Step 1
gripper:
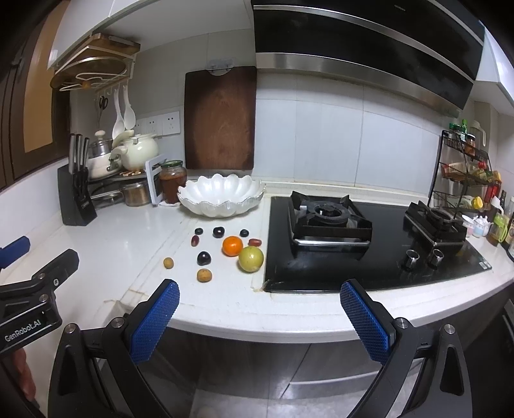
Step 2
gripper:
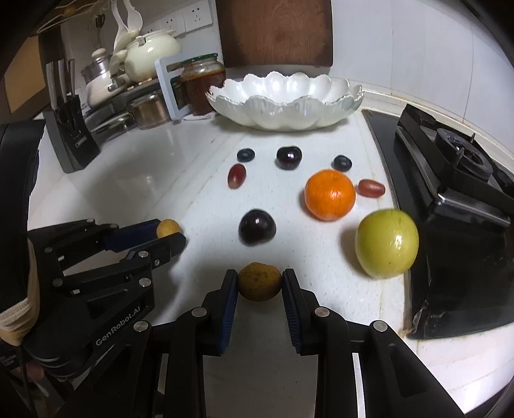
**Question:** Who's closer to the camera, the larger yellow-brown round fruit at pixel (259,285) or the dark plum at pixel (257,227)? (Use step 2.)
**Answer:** the larger yellow-brown round fruit

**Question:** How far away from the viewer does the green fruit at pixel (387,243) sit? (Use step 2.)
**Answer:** It's about 0.101 metres away.

